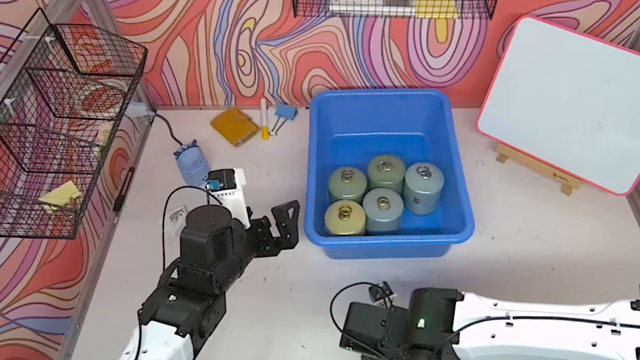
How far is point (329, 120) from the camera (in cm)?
112.4
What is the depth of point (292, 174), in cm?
108.5
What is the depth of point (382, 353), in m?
0.575
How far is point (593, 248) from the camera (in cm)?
98.2
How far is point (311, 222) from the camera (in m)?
0.874
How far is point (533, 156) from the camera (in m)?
1.057
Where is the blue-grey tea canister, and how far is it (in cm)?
(383, 208), 92.7 cm
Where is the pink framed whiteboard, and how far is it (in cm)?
(598, 124), 97.4 cm
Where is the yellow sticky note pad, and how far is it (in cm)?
(237, 128), 117.5 cm
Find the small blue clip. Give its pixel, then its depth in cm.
(284, 111), 121.4 cm
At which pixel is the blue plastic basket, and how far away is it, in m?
(346, 128), 1.148 m
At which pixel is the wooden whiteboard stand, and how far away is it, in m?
(504, 153), 1.080 m
